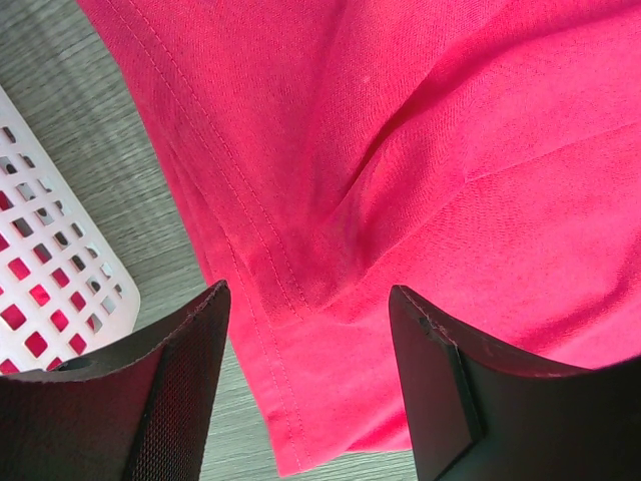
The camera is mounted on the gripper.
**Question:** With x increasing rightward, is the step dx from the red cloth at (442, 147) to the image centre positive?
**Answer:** no

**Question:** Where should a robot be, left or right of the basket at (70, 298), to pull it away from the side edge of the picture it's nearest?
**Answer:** right

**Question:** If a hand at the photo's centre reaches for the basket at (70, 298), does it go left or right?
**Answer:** left

